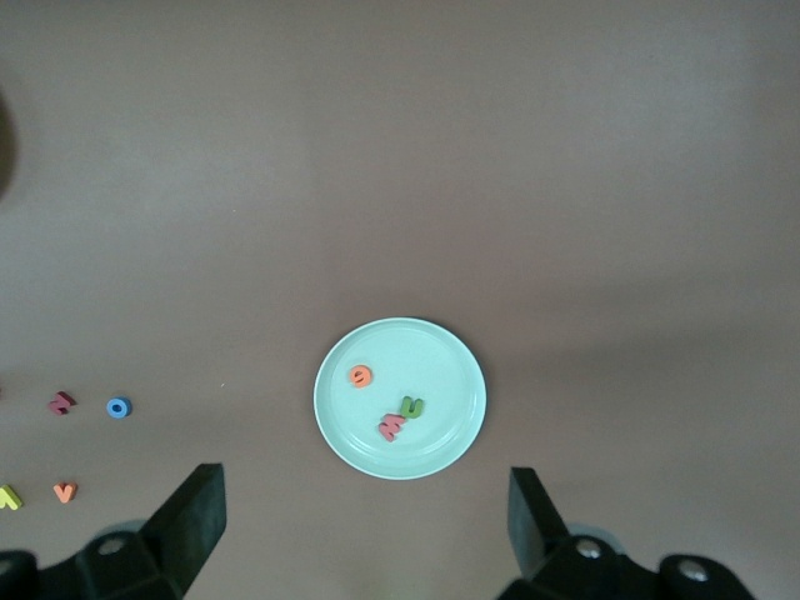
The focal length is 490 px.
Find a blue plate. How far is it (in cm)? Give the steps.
Position in the image: (415, 359)
Endpoints: (314, 398), (485, 398)
Size in pixels = 485 − 314 = 171 px
Real size ≈ 19.8 cm
Depth = focal length × real size ÷ size in pixels = 490 × 19.8 ÷ 171 = 56.7 cm
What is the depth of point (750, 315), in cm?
55.9
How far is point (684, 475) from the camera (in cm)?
59.7
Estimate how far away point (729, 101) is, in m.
0.517
